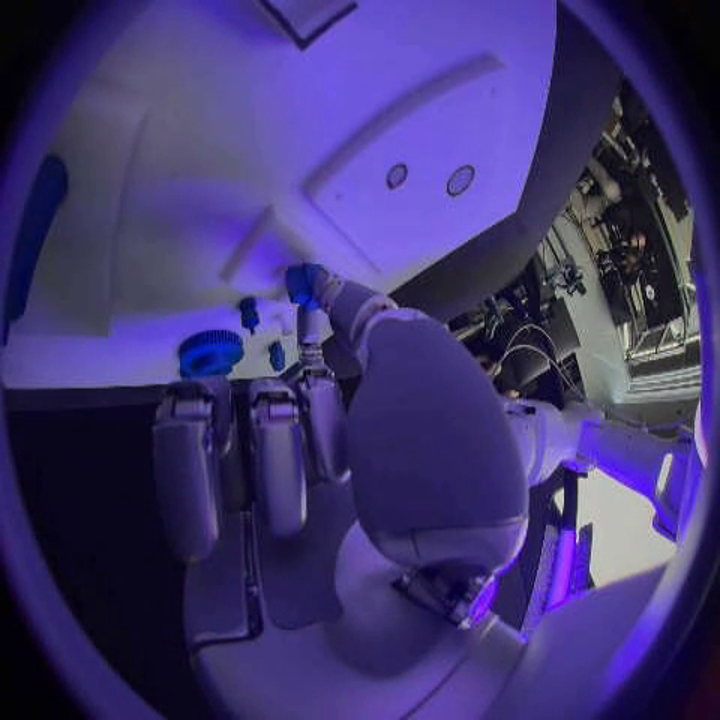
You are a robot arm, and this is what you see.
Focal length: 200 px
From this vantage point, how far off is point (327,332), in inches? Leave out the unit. 10.1
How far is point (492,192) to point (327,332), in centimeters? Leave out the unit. 21.6
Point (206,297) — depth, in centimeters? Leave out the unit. 11.3
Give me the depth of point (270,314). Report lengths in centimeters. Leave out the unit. 16.8
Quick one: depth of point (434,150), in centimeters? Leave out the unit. 8.1
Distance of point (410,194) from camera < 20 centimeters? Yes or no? Yes
